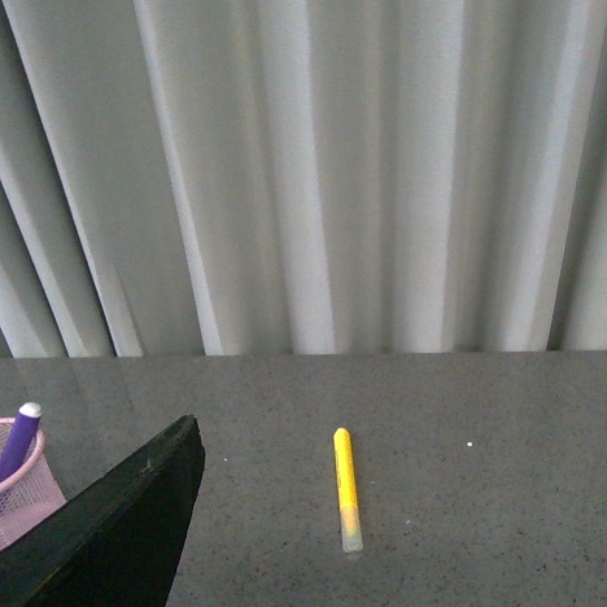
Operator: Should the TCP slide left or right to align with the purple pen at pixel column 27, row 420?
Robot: Left.
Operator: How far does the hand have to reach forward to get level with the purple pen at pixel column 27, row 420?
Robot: About 20.9 cm.
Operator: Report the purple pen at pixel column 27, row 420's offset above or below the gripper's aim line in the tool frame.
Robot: Down by 18.3 cm.
